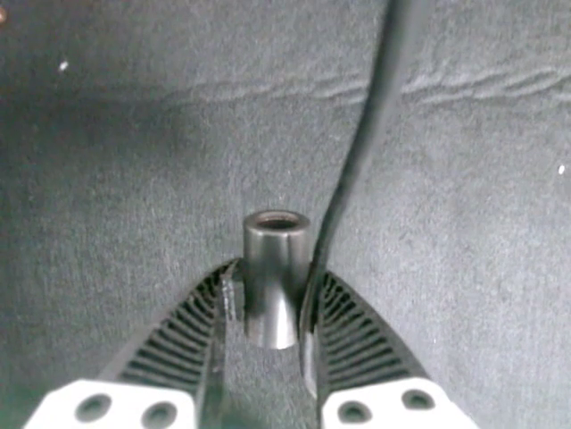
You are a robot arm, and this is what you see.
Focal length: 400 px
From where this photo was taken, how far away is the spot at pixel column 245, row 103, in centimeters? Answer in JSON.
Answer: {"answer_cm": 21.2}
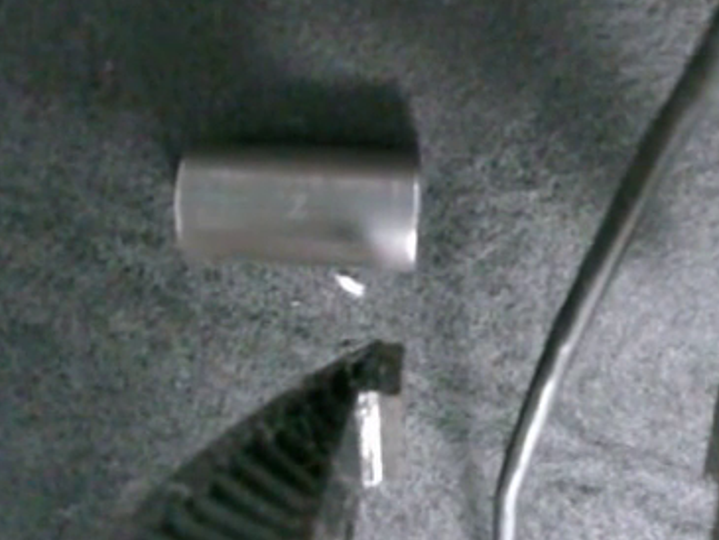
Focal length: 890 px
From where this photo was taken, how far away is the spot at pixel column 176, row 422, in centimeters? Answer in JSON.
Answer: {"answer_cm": 18.3}
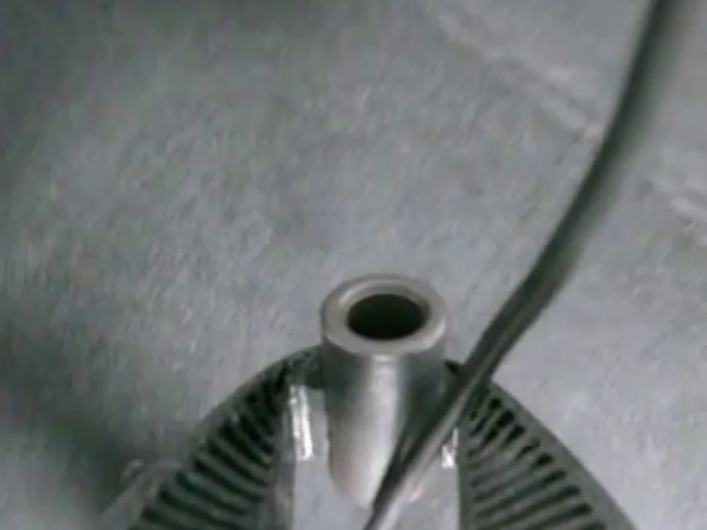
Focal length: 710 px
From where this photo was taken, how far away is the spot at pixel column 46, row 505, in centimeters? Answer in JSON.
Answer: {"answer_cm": 25.5}
